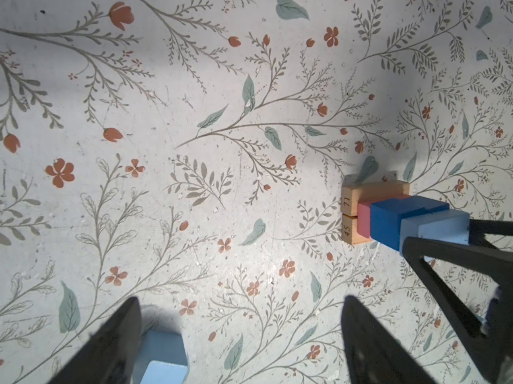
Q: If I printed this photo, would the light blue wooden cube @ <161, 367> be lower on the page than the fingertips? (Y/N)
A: Y.
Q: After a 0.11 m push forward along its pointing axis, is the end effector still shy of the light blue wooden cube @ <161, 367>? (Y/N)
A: N
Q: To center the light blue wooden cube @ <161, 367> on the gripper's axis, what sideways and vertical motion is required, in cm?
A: It's 5.4 cm left and 12.0 cm down in the gripper's frame.
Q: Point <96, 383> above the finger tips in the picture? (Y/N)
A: N.
